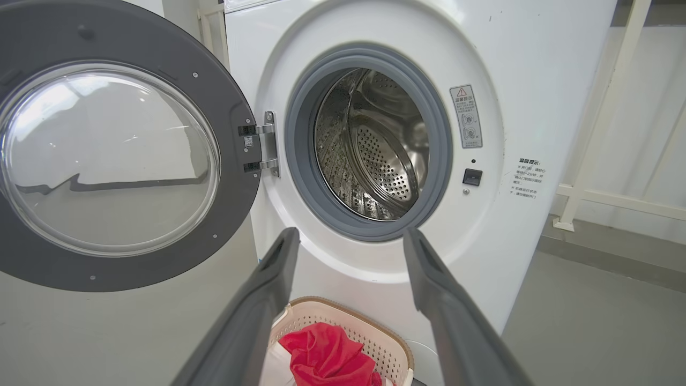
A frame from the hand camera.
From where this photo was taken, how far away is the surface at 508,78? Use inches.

11.6 in

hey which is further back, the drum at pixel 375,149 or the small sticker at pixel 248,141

The drum

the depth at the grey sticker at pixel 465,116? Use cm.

34.9 cm

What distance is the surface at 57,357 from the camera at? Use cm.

61.2 cm

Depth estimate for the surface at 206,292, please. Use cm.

83.6 cm

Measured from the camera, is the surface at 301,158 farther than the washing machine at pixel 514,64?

Yes

